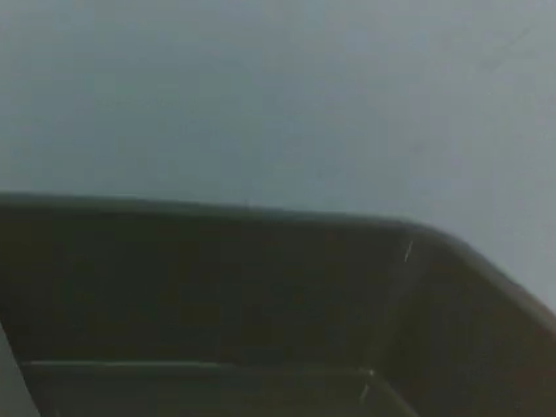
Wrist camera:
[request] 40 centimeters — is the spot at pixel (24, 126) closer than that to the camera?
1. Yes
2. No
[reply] 2
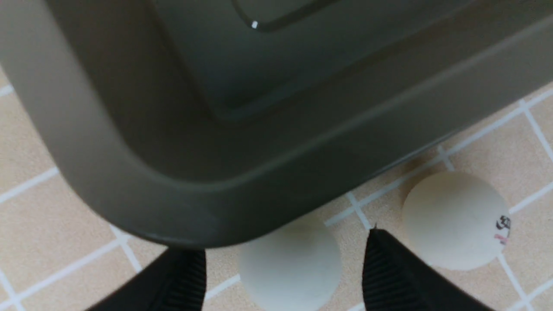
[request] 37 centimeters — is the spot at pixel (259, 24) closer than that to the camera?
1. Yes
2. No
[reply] 1
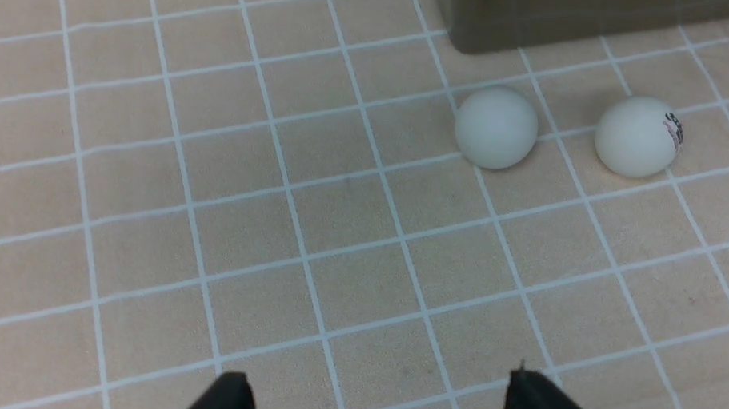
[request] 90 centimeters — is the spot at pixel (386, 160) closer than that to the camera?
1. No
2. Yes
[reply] 2
